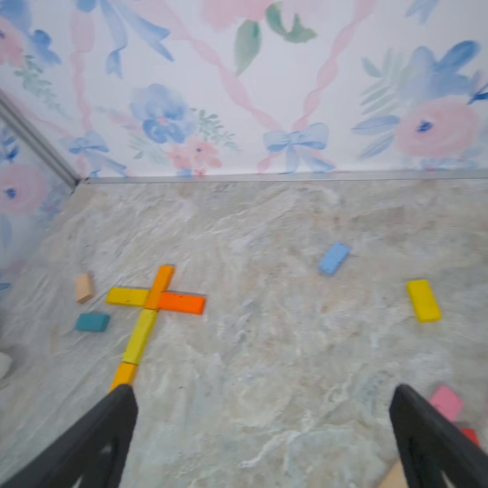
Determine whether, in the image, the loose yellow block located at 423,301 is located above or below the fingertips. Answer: Above.
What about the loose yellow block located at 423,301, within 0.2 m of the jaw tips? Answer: No.
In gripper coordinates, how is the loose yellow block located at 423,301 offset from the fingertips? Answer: Right by 0.248 m; down by 0.182 m; forward by 0.290 m.
